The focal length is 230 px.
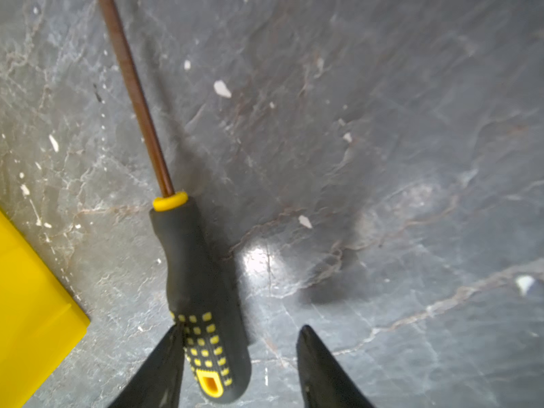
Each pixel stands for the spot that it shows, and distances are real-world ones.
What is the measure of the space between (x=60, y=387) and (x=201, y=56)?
0.874 feet

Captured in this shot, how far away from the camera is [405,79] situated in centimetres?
7.5

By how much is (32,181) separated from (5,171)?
0.017m

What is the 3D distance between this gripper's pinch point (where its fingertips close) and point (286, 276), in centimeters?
3.0

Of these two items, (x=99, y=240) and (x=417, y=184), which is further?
(x=99, y=240)

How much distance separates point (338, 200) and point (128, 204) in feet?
0.310

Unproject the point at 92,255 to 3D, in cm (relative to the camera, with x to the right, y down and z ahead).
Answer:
(-10.0, 2.7, 11.7)

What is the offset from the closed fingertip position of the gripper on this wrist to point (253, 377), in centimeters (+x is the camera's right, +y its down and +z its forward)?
(0.1, 4.5, 4.1)

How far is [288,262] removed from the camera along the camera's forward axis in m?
0.104

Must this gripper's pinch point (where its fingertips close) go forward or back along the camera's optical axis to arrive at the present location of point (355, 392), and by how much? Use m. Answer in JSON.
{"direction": "back", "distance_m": 0.031}

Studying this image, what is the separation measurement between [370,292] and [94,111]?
138 mm

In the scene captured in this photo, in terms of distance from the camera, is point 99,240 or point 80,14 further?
point 99,240

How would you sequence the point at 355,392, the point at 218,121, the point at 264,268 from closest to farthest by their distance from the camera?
the point at 355,392
the point at 218,121
the point at 264,268

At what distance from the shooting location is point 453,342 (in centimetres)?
10.9

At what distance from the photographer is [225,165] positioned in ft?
0.296

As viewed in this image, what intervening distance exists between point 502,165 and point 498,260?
0.034 m

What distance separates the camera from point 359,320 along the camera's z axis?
110mm

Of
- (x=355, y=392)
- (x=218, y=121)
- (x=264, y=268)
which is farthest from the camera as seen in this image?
(x=264, y=268)

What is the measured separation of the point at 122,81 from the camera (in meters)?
0.082

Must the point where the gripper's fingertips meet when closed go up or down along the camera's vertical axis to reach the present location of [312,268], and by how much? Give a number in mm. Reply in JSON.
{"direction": "up", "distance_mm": 23}

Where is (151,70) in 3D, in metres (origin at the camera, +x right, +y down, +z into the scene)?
(-0.045, -0.047, 0.080)

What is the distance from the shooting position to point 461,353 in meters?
0.110

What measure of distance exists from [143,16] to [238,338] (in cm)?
12.4

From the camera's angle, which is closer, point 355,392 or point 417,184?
point 355,392

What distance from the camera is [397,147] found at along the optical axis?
8.3 cm

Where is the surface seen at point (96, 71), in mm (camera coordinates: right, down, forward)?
(-69, -49, 82)

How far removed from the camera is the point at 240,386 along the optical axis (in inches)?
3.95
